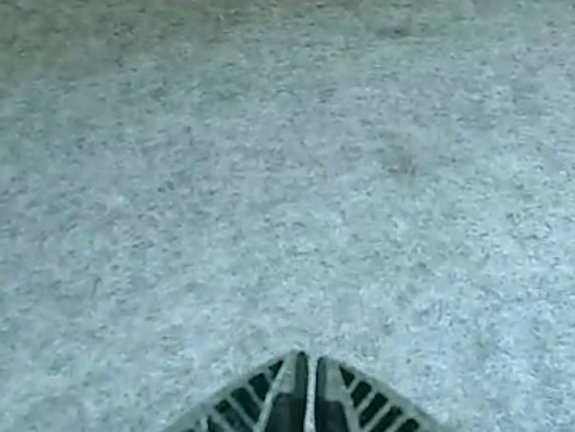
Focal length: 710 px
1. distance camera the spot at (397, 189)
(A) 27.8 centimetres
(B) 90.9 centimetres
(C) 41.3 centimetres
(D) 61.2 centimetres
A
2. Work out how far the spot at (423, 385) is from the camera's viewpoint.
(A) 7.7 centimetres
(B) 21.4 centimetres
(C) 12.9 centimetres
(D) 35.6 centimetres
B
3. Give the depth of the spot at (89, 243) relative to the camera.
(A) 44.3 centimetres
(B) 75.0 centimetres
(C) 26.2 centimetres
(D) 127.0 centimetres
C
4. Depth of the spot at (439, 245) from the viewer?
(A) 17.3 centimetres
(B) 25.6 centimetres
B
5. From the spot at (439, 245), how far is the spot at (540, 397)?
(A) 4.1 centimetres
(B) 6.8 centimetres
B
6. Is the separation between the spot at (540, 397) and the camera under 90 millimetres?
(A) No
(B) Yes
A
